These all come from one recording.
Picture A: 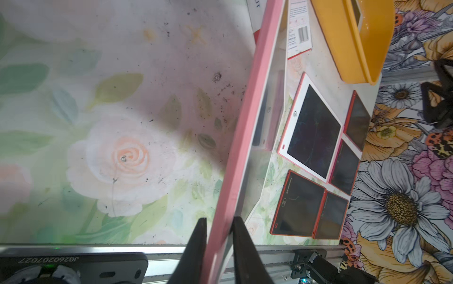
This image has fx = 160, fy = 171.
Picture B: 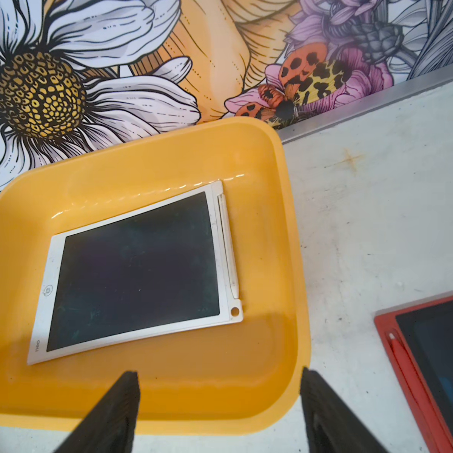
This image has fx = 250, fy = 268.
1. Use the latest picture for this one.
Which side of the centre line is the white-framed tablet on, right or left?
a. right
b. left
b
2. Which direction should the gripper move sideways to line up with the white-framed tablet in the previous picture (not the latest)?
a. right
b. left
a
